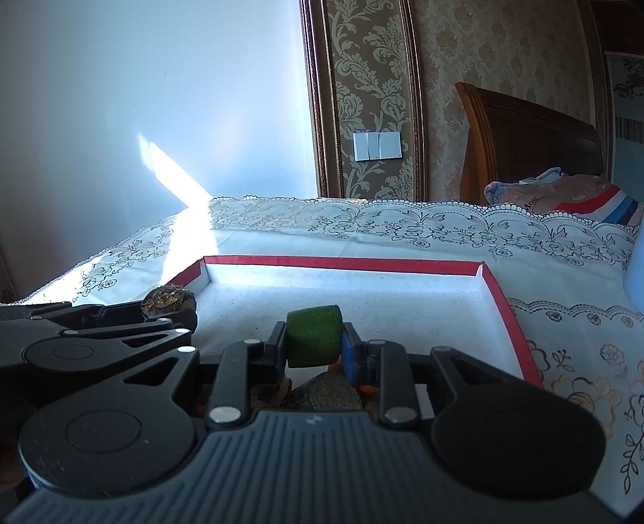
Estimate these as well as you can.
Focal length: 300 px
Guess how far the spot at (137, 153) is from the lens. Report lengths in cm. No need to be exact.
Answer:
76 centimeters.
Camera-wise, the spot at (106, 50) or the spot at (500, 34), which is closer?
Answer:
The spot at (106, 50).
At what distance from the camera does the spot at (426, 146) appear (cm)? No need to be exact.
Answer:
100 centimeters.
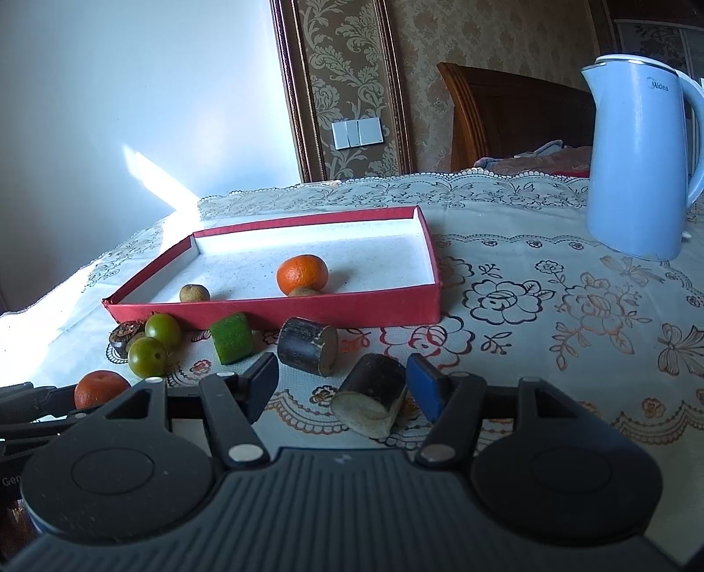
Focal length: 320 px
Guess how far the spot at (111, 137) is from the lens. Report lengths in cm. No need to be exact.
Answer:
72 centimeters.
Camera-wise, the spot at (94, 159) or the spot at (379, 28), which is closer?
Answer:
The spot at (94, 159).
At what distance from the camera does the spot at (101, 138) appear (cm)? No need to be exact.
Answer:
71 centimeters.
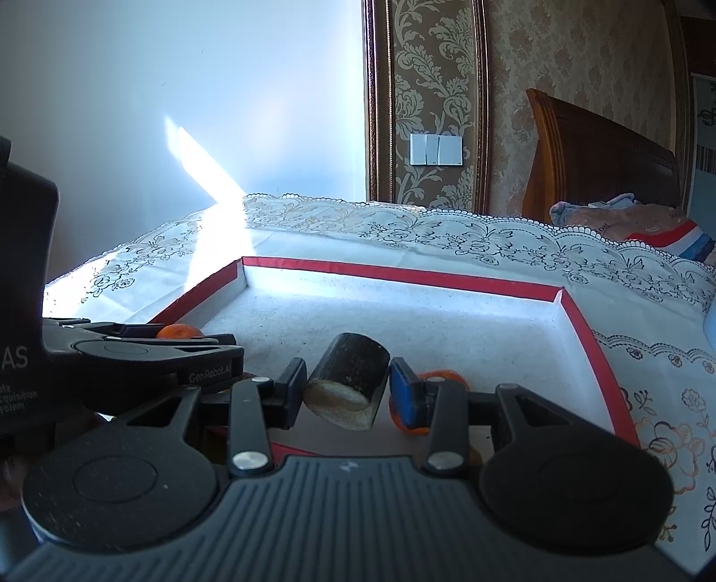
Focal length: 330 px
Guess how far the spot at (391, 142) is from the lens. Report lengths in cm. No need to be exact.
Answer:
82 centimeters.
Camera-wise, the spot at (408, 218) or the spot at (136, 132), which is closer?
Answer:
The spot at (408, 218).
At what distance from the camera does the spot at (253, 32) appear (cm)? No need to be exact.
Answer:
67 centimeters.
